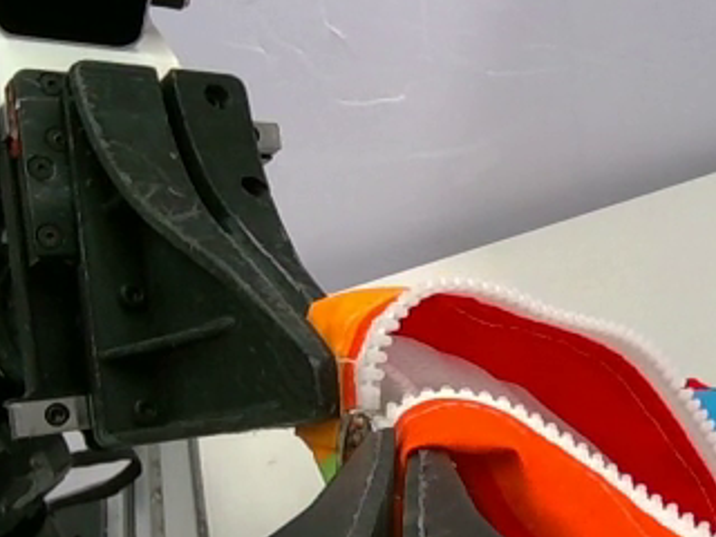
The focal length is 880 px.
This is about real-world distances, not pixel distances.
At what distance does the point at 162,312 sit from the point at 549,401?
100 mm

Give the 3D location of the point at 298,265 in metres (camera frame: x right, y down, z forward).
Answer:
(-0.013, 0.000, 0.208)

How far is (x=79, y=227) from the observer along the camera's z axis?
232 mm

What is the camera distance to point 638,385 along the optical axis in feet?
0.633

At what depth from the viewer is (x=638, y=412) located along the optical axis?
0.630 feet

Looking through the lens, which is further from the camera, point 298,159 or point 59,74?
point 298,159

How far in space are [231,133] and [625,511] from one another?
0.152 metres

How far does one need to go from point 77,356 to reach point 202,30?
0.510 meters

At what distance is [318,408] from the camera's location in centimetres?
17.5

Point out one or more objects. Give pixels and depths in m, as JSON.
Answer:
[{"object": "orange hem", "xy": [585, 493], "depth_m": 0.139}]

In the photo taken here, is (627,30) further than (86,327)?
Yes

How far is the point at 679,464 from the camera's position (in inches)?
7.49

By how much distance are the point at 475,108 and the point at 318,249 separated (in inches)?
7.30

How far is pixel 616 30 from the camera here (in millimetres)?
777

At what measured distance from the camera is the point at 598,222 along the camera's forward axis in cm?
78.2

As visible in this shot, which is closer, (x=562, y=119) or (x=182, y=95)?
(x=182, y=95)

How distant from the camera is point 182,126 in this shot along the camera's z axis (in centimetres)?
24.0

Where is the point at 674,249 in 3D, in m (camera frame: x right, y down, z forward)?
(0.258, -0.016, 0.701)
